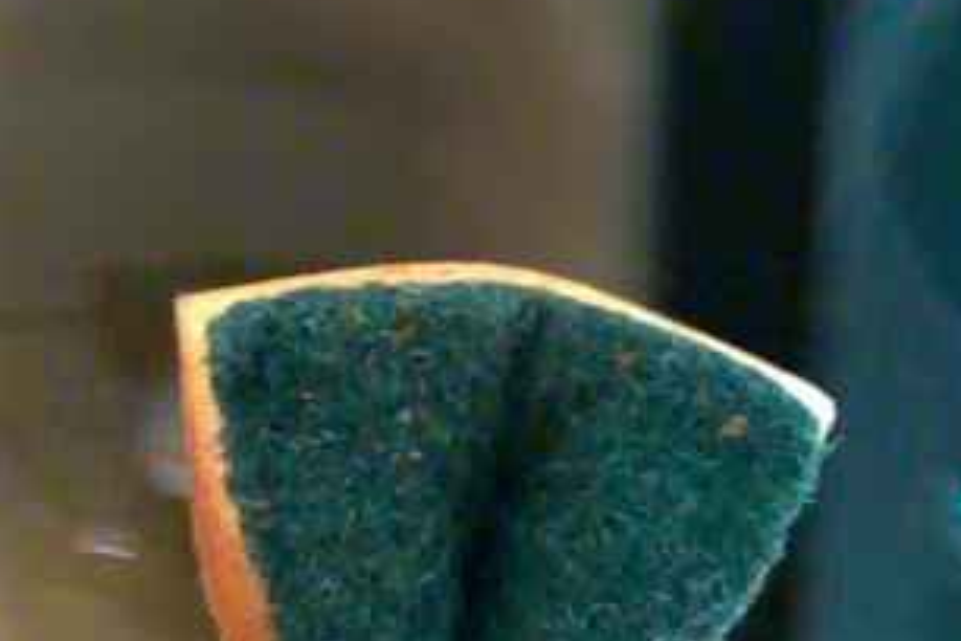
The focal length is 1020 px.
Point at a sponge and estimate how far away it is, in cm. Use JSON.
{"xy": [504, 466], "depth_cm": 9.2}
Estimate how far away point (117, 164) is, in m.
0.122
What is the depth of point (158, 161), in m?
0.122
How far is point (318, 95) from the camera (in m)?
0.126
